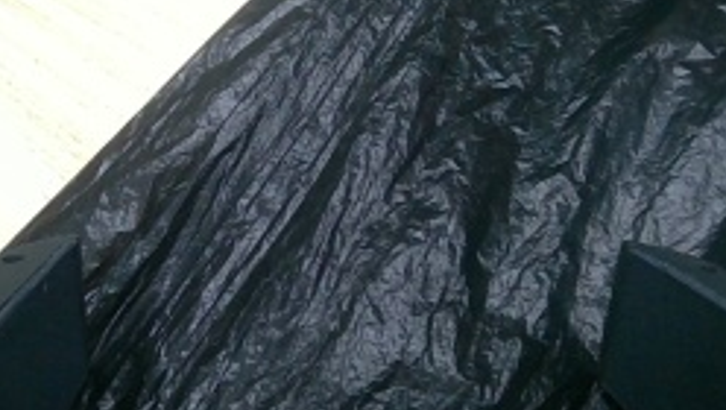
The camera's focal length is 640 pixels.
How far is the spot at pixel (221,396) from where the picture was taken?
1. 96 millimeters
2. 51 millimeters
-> 1
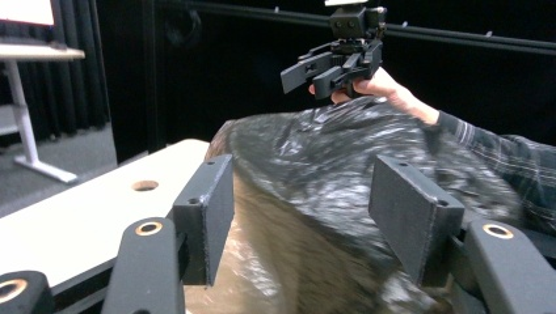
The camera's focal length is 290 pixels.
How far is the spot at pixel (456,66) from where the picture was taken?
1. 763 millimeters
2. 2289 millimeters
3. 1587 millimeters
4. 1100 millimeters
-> 4
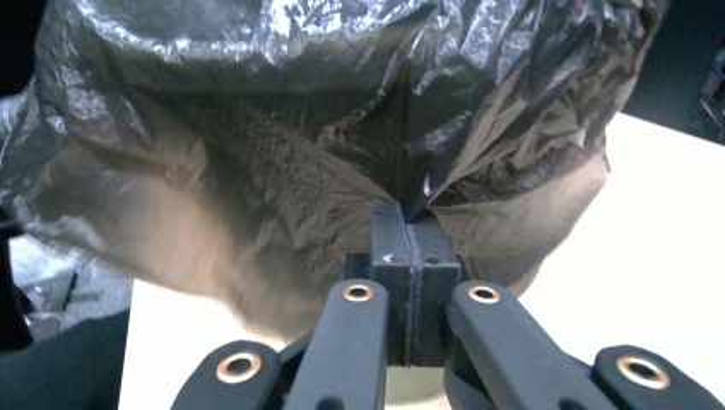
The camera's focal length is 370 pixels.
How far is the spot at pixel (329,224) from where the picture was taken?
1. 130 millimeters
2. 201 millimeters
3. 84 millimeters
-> 1
